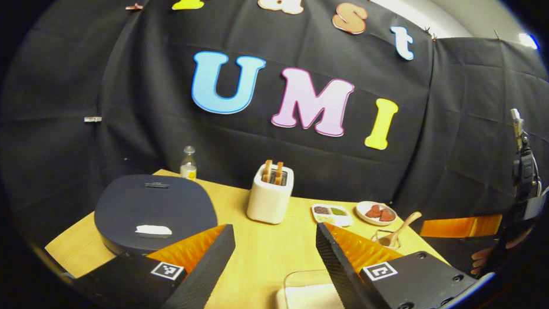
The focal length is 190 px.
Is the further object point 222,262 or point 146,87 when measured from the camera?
point 146,87

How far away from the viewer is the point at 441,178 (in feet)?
2.854

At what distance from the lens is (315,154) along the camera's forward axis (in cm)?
91.4

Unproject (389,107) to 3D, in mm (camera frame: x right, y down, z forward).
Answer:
(611, -277, 857)

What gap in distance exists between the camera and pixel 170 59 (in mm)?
717

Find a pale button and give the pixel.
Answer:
(154, 230)

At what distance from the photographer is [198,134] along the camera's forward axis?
0.840 metres

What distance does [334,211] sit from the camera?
2.394 feet

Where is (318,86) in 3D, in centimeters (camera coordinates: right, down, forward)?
(20.5, -35.2, 81.7)

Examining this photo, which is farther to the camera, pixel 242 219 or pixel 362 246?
pixel 242 219

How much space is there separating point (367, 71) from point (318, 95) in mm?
316

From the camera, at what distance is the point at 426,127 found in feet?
2.893

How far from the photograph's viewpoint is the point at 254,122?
2.783 feet

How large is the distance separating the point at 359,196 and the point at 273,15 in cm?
123.0

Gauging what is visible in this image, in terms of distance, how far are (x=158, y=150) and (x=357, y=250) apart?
98.4 centimetres

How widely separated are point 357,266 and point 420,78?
127.2 centimetres

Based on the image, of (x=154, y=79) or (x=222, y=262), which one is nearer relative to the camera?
(x=222, y=262)

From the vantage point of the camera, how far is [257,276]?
1.221 feet

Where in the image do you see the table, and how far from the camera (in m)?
(264, 255), 0.458 m
